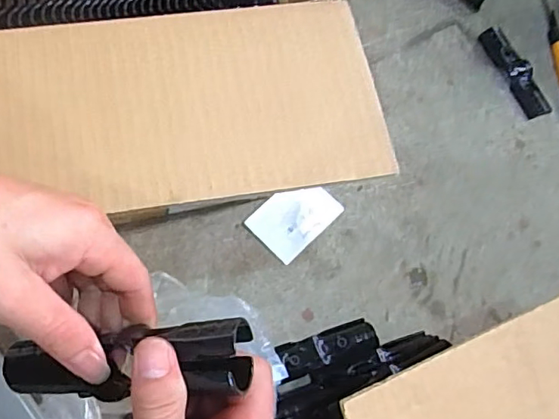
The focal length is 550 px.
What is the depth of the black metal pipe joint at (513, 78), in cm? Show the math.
Edge pixels: (487, 28), (544, 116)
True span ≈ 13.0 cm
Apparent span = √((544 - 487)² + (116 - 28)²) = 105 px
Depth = focal length · true span / apparent span = 550 · 13.0 / 105 = 68.1 cm
